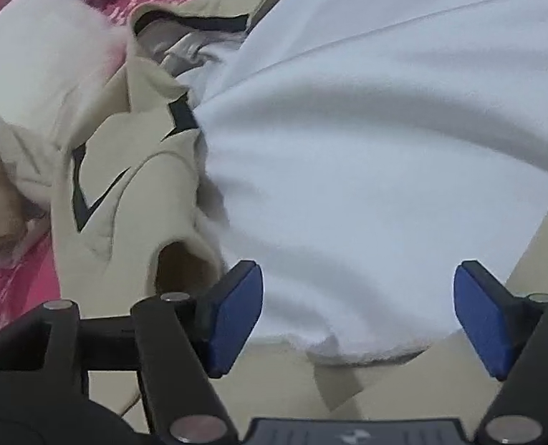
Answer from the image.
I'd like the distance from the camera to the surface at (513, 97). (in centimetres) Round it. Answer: 18 centimetres.
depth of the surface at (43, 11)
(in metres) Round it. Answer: 0.68 metres.
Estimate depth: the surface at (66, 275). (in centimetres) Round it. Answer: 34 centimetres.
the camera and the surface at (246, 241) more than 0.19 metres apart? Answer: Yes.
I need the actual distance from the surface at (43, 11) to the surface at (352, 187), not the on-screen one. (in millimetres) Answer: 640 millimetres.
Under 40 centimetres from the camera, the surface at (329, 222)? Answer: Yes.
